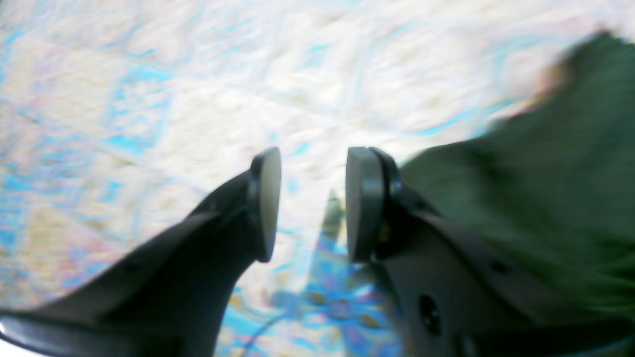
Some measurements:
extra depth of the point at 302,286 over the point at 595,295 (mm): 66
extra depth of the point at 17,221 over the point at 612,299 (mm): 208
extra depth of the point at 148,147 over the point at 560,256 (mm): 126
3D dist the point at 612,299 to the point at 560,256 (mm): 33
the point at 560,109 z distance from camera (mm): 167
